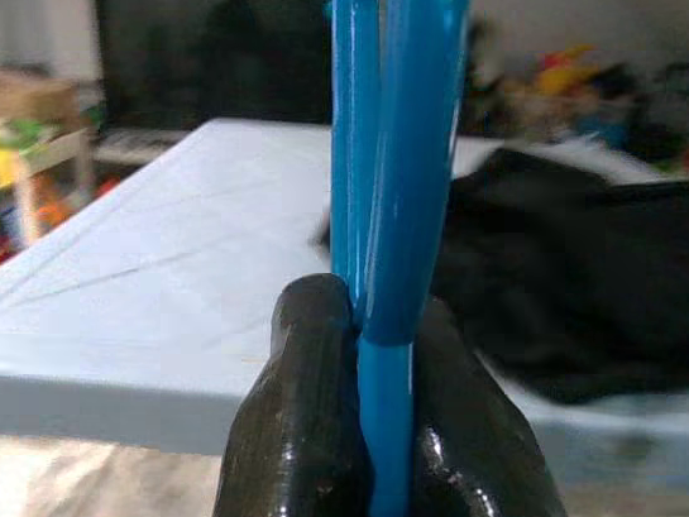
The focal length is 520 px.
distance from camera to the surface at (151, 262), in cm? 38.9 centimetres.
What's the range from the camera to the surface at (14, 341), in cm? 28.4 centimetres.
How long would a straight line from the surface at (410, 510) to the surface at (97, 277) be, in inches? 13.8 inches.
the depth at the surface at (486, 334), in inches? 12.0 inches.
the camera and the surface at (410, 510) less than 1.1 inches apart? No.
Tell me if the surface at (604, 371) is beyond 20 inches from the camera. No.
